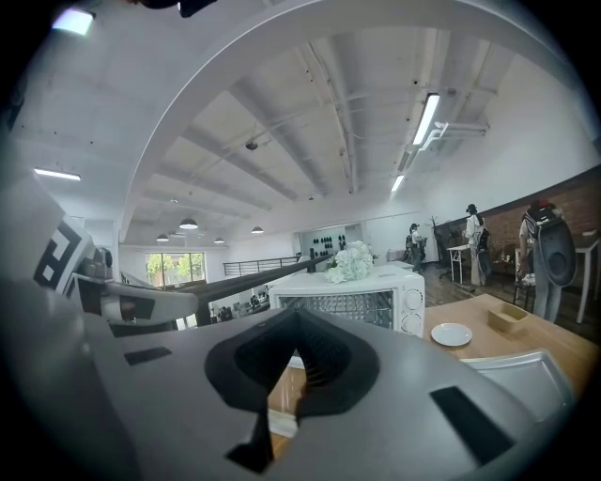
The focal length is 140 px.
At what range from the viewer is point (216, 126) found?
7.273 ft

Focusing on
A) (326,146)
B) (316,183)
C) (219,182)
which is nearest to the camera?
(326,146)

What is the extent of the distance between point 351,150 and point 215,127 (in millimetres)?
3099

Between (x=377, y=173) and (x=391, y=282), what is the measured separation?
202.18 inches

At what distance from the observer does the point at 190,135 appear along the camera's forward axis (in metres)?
2.168

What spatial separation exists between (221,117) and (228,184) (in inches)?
103.37

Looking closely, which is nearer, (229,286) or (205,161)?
(229,286)

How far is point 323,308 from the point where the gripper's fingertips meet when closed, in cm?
54.6

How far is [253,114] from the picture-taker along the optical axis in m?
1.930

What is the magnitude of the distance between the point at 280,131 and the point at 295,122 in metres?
0.393

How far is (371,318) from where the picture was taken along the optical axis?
1.657 feet

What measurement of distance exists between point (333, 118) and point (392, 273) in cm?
316.6

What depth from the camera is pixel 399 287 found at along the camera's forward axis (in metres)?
0.284

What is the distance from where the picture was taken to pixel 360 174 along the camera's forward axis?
170.17 inches

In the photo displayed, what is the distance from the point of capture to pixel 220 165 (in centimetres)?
339.4

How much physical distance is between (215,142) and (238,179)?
163.1 centimetres

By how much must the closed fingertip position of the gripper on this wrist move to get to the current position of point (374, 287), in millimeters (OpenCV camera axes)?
(189, 67, 200)

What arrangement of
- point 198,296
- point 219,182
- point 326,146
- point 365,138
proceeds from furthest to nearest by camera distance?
1. point 219,182
2. point 326,146
3. point 365,138
4. point 198,296

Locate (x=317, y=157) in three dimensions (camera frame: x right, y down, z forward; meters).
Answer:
(0.538, -2.236, 3.617)

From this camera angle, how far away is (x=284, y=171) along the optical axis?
4.262m

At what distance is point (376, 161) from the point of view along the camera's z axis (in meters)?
3.541

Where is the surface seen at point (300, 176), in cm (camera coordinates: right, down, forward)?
(8.0, -207.8, 456.3)

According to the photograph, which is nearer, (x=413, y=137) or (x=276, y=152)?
(x=413, y=137)

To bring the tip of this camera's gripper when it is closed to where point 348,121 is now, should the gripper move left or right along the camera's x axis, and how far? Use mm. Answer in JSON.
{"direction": "right", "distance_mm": 950}

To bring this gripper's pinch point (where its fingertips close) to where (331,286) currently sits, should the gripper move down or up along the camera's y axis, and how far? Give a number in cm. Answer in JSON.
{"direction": "down", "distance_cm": 7.2}

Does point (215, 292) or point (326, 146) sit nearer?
point (215, 292)

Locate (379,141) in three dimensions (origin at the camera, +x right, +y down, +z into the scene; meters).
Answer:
(1.957, -2.314, 2.739)
